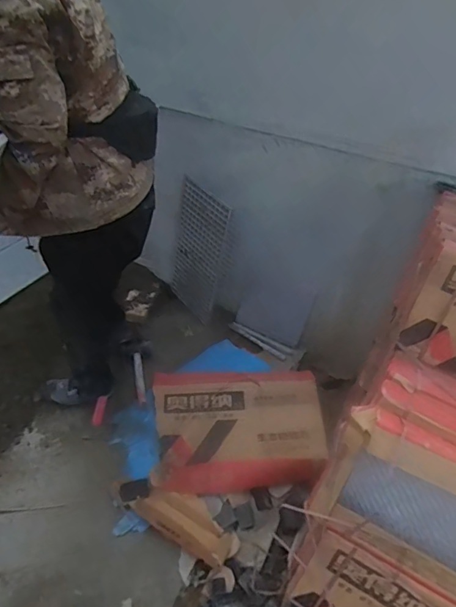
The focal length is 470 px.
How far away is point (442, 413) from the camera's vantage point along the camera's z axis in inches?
45.63

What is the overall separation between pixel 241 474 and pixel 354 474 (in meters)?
0.549

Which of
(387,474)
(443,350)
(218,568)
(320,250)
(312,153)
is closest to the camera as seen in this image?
(387,474)

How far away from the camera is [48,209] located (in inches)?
41.30

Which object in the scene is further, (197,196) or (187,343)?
(187,343)

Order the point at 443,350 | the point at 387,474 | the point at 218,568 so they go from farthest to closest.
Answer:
the point at 218,568
the point at 443,350
the point at 387,474

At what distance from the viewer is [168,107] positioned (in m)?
1.390

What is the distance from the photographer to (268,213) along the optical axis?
1.741 metres

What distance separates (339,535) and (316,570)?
12.6 cm

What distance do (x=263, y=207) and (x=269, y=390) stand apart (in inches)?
26.33

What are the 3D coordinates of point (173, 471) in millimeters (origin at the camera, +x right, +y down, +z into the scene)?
(-176, 538, 1512)

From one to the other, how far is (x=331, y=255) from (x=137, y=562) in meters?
1.234

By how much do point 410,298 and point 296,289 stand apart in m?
0.687

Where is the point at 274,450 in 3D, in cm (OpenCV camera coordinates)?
(15.8, 49.7, 159.2)

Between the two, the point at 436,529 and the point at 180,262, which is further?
the point at 180,262

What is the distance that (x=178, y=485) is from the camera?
1.499 metres

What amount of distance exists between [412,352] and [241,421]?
0.652 m

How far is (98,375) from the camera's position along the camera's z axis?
1.529m

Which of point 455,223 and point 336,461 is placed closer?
point 336,461

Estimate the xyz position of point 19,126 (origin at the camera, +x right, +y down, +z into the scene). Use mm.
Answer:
(-373, -318, 844)

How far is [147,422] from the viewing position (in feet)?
5.359

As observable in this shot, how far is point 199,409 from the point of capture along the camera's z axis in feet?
5.429

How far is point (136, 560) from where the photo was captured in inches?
51.64
